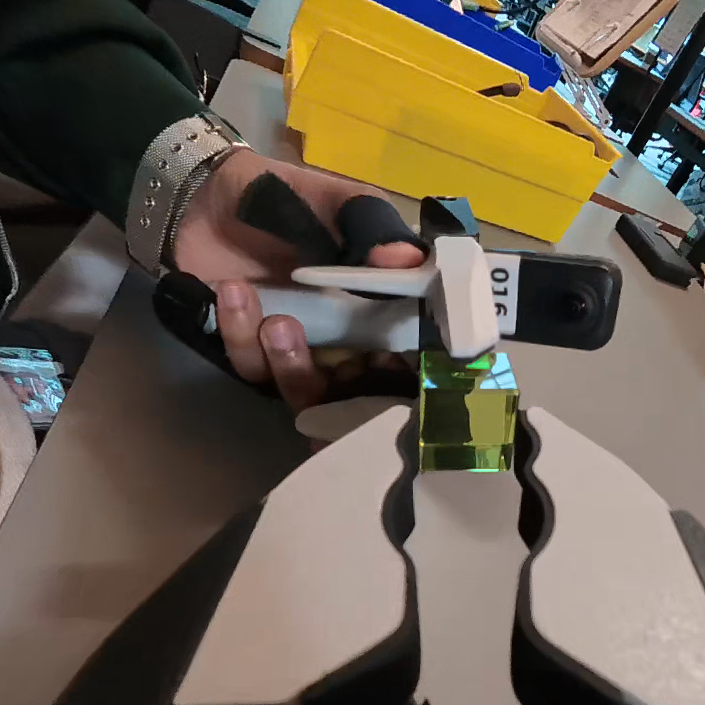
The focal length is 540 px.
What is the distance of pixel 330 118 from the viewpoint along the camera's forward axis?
49.1cm

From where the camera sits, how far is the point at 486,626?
20.1 cm

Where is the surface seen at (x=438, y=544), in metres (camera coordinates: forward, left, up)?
(0.229, -0.039, -0.086)

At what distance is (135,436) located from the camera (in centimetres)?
24.1

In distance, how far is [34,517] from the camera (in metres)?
0.20

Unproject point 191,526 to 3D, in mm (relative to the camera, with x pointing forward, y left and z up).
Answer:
(212, 58, -67)

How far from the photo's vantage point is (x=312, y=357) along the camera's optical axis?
0.24 m

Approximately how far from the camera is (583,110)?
1290mm

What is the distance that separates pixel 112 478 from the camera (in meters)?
0.22

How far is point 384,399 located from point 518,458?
0.321 feet

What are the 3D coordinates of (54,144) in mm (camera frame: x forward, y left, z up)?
(296, 125, 86)

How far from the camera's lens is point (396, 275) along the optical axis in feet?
0.54

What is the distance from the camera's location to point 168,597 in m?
0.08
